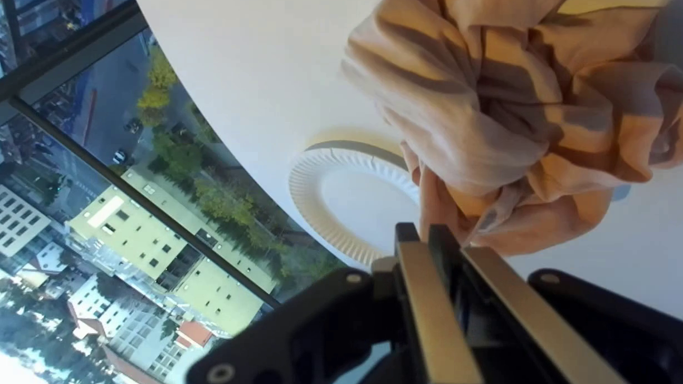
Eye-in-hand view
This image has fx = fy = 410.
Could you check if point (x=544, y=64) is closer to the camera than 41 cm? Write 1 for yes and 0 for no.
1

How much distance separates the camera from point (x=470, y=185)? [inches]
Approximately 9.7 in.

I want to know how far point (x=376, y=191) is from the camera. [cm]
Approximately 45.3 cm.

